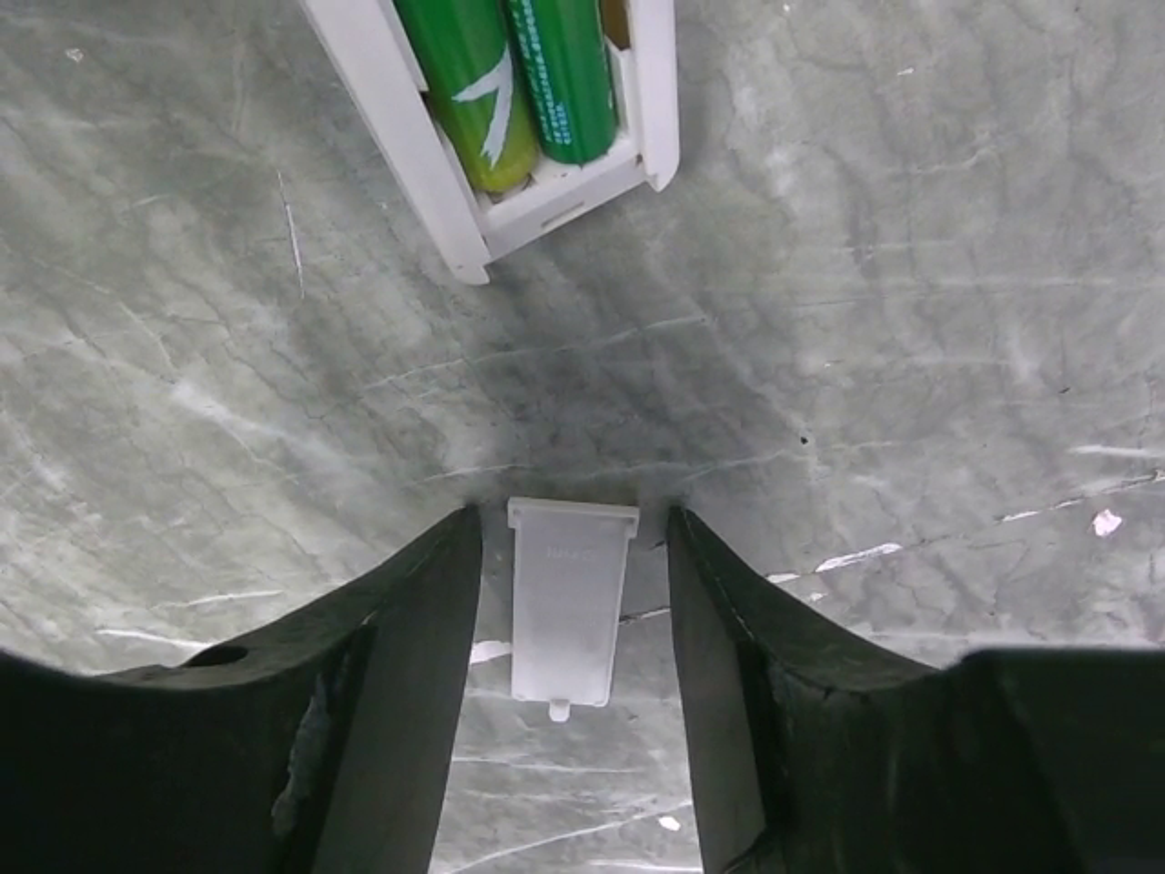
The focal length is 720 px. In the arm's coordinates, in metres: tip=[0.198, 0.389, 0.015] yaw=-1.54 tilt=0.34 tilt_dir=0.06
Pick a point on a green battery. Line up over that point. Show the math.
Green battery: at (556, 31)
Going straight down, the gripper lands at: (570, 521)
Error right in the picture ≈ 0.003 m
Error up in the picture ≈ 0.090 m
Picture right, in the arm's axes = (cos(yaw), sin(yaw)) = (cos(-1.54), sin(-1.54)) = (0.031, -1.000)
Picture up, in the arm's axes = (-sin(yaw), cos(yaw)) = (1.000, 0.031)
Move = error right × picture right + error up × picture up = 0.003 × (0.031, -1.000) + 0.090 × (1.000, 0.031) = (0.090, 0.000) m
Goal = tip + move = (0.198, 0.389) + (0.090, 0.000) = (0.288, 0.389) m
Length of the move = √(0.090² + 0.000²) = 0.090 m
Lined up already (within 0.02 m)? 0.090 ≥ 0.02, so no
